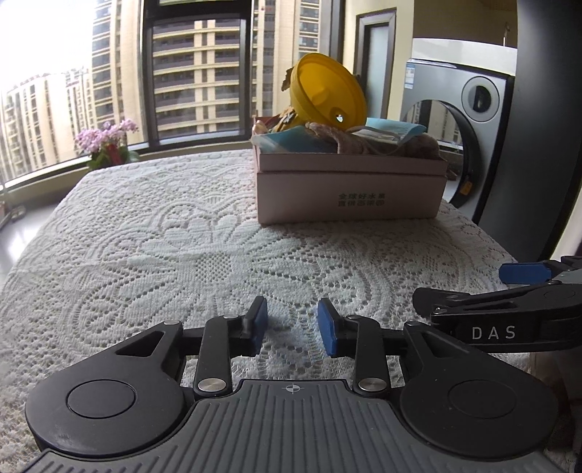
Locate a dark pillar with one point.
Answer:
(538, 127)

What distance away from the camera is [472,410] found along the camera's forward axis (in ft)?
0.142

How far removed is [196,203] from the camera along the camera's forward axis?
0.287 m

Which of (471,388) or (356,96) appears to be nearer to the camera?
(471,388)

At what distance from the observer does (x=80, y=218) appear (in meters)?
0.258

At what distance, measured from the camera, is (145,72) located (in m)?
1.348

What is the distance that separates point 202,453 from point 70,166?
2.154 m

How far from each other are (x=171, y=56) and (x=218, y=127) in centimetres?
64.6

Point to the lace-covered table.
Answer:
(163,247)

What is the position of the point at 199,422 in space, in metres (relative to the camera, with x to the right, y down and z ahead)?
(-0.020, 0.039, 0.046)

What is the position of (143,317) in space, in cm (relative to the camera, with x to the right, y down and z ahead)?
(-9.9, 5.2, 15.8)

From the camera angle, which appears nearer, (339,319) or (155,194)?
(339,319)

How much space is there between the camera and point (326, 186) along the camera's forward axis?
0.235 metres

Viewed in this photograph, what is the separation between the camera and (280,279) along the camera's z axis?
196 millimetres

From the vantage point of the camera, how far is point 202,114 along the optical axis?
169.6 centimetres

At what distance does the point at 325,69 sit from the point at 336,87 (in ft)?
0.078

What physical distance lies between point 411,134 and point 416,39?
1282 mm

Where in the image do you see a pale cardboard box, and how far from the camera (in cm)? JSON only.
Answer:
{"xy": [349, 197], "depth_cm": 24.5}

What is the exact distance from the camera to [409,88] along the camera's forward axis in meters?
1.093

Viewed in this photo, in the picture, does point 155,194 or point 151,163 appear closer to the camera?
point 155,194
